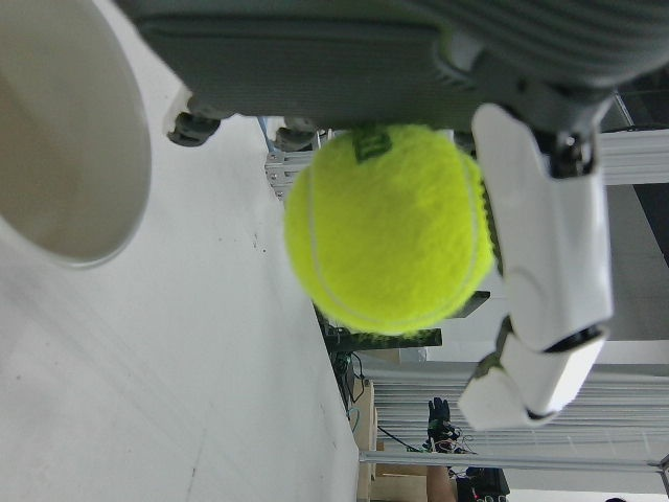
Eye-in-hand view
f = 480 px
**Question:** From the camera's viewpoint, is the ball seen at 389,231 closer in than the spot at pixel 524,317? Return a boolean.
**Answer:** False

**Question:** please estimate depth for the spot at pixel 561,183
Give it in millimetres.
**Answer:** 75 millimetres or so.

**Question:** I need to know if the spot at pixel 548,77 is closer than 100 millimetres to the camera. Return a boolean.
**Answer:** True

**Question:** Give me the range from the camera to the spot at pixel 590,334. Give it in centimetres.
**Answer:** Depth: 8.7 centimetres.

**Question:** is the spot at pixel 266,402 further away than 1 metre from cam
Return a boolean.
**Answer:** False

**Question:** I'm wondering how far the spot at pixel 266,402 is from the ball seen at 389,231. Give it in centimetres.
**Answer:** Straight line: 57.0 centimetres.

